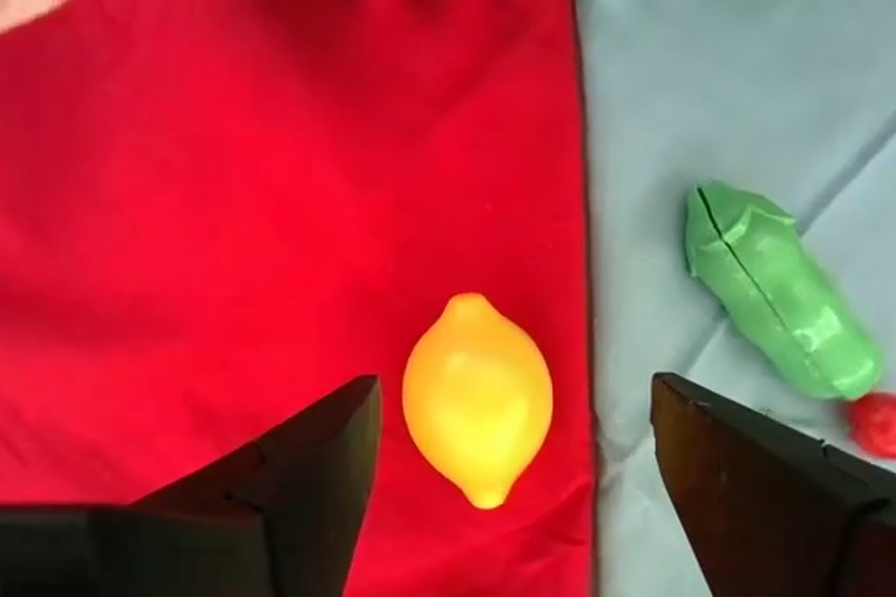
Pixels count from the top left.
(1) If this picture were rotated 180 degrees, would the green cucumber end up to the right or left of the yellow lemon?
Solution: left
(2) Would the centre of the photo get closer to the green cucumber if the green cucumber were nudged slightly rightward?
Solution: no
